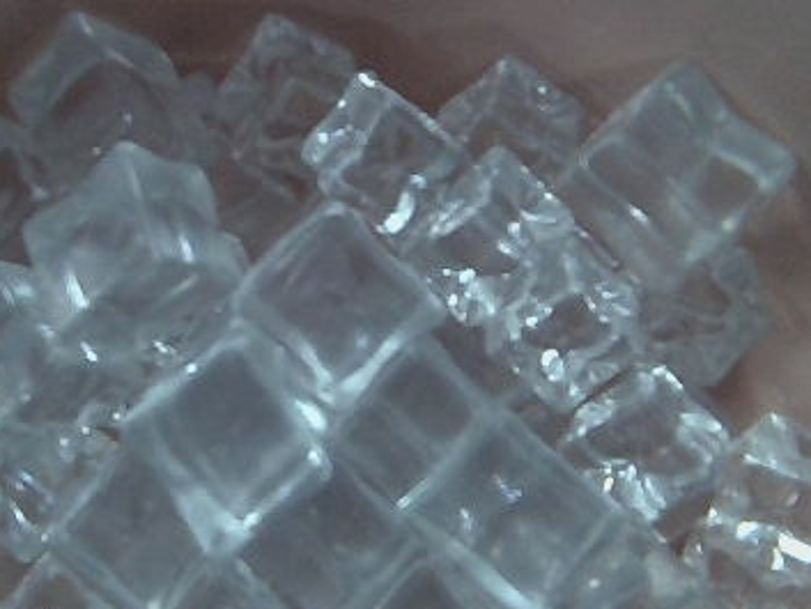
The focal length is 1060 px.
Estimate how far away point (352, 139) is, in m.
0.168
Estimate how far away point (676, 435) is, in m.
0.170
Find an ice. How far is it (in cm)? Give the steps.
Pixel: (676, 173)
Edge pixels: (608, 243), (736, 114)
Span in pixels = √((736 - 608)² + (243 - 114)²) = 182 px
Real span ≈ 2.6 cm
Distance from the camera = focal length · real span / span in pixels = 1060 · 2.6 / 182 = 15.1 cm
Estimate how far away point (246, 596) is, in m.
0.165
